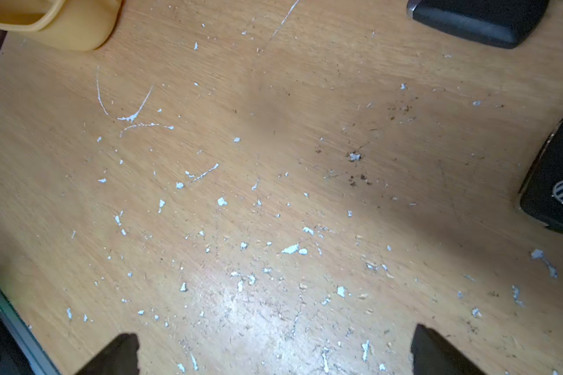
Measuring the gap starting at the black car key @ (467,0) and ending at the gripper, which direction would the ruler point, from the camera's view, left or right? left
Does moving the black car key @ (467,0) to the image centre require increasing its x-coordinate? no
